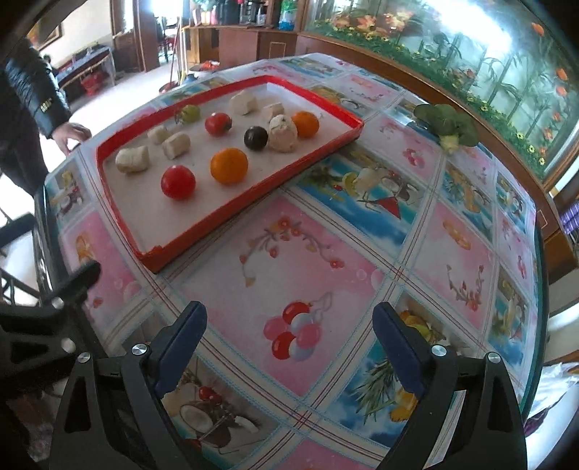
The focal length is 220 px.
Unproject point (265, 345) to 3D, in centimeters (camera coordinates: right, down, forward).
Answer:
(-1.6, 7.2, 14.2)

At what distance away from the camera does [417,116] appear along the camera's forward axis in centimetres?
34.7

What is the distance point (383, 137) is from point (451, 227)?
168 mm

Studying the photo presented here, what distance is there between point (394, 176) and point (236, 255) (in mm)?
209

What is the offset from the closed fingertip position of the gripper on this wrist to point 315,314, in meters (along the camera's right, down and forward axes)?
(0.019, 0.018, 0.029)

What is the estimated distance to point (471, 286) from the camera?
0.613 feet

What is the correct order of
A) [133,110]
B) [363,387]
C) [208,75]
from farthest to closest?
1. [208,75]
2. [133,110]
3. [363,387]

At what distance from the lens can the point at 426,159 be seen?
283mm

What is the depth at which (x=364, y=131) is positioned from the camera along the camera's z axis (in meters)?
0.289

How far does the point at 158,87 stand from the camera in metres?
1.771

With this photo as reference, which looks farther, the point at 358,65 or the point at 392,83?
the point at 358,65

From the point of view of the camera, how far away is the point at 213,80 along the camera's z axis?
313 millimetres

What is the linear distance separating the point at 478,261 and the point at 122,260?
0.390 metres

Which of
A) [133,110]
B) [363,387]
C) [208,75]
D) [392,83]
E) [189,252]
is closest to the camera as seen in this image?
[363,387]

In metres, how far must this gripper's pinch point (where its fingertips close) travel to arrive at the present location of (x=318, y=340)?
0.046

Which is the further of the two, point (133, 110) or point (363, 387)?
point (133, 110)

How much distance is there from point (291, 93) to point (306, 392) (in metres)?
0.376

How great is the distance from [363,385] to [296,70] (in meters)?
0.549

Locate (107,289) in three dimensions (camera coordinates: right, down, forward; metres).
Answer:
(-0.150, 0.041, 0.137)

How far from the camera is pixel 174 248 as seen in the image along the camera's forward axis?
144mm

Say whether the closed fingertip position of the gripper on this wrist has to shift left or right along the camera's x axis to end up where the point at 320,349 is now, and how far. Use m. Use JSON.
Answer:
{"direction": "right", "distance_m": 0.022}

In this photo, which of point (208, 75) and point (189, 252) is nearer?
point (189, 252)

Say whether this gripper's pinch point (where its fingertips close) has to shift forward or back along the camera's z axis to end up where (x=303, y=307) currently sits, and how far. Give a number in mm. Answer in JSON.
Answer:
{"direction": "forward", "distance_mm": 31}

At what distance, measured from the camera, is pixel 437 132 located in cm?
31.8

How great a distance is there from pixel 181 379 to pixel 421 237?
0.829 ft

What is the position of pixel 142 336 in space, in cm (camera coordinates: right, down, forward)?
(-10.7, 7.0, 12.7)

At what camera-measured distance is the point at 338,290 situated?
169 mm
